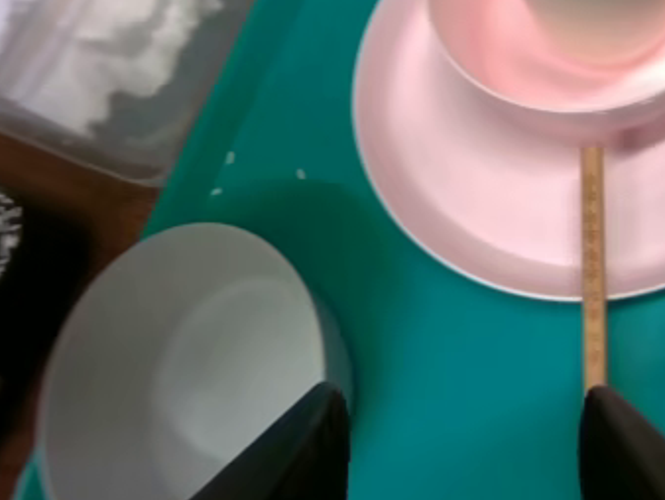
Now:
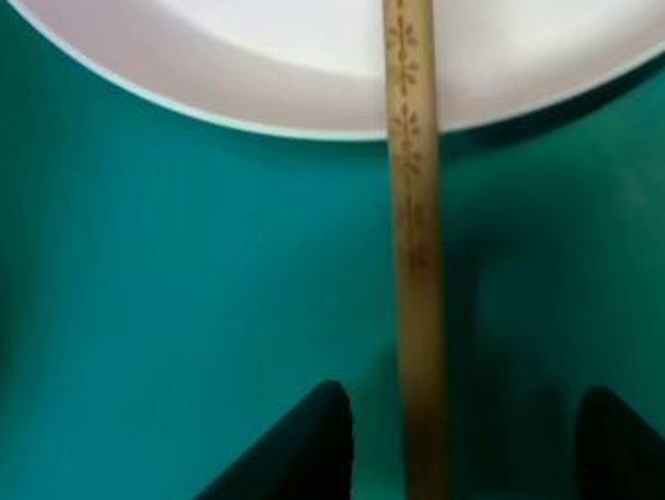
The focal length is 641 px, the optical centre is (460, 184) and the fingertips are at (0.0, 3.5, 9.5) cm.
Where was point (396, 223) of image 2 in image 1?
[585, 339]
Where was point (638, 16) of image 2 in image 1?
out of view
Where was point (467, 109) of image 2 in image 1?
[618, 286]
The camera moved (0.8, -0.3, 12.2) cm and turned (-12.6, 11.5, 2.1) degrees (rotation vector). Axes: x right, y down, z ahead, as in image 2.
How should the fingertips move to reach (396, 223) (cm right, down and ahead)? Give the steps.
In image 1: (585, 339)
Lens distortion: small
Without the rotation = (585, 339) rotated by (12.6, -11.5, -2.1) degrees = (456, 191)
Shift in x = 456 - 396 = 60 px
Pixels from centre = 456 - 460 = -4 px
Depth = (focal length * move right - pixels from centre * move ahead) / shift = (641 * 0.8 - (-4) * 12.2) / 60 = (512.8 - (-48.8)) / 60 = 561.6 / 60 = 9.4 cm
Right of the camera = (x - centre x) * depth / focal length = (396 - 460) * 9.4 / 641 = -0.9 cm
Down from the camera = (y - centre y) * depth / focal length = (223 - 184) * 9.4 / 641 = 0.6 cm
From the fingertips = (right, down, depth) - fingertips = (-0.9, 0.6, 9.4) - (0.0, 3.5, 9.5) = (-0.9, -2.9, -0.1) cm
Is that point where the fingertips would close? no
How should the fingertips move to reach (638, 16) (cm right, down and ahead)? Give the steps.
In image 1: out of view, so can't triangulate
Depth ~ 11.3 cm
Right of the camera = (x - centre x) * depth / focal length = (638 - 460) * 11.3 / 641 = 3.1 cm
Down from the camera = (y - centre y) * depth / focal length = (16 - 184) * 11.3 / 641 = -3.0 cm
From the fingertips = (right, down, depth) - fingertips = (3.1, -3.0, 11.3) - (0.0, 3.5, 9.5) = (3.1, -6.5, 1.8) cm
Is that point where the fingertips would close? no
